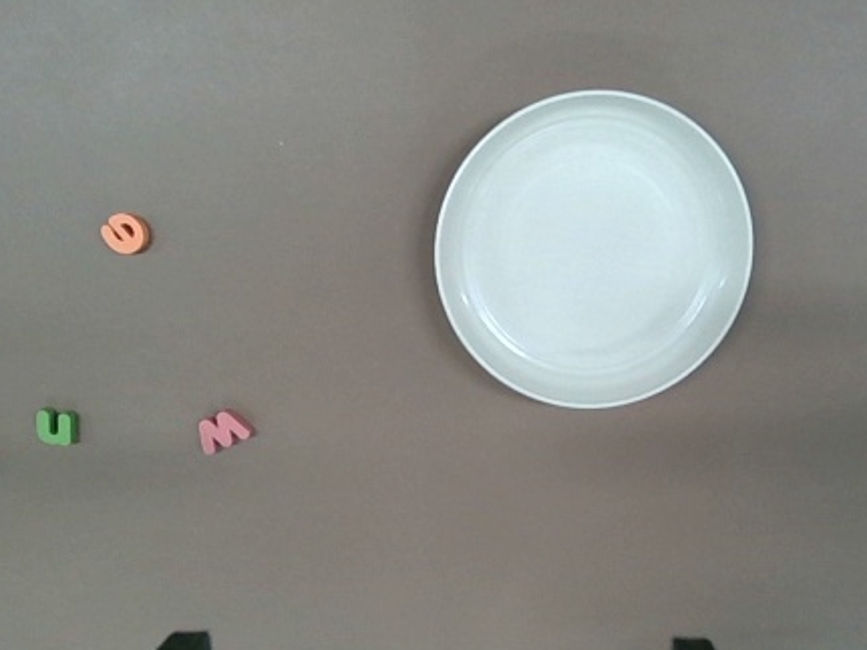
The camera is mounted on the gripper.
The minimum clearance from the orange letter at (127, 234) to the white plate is 7.3 inches.
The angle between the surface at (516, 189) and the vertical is 83°.
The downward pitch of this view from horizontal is 76°.
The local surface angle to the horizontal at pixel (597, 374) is 21°.
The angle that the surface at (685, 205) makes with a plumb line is 72°.
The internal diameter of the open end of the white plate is 7.3 inches.
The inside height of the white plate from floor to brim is 0.7 inches.
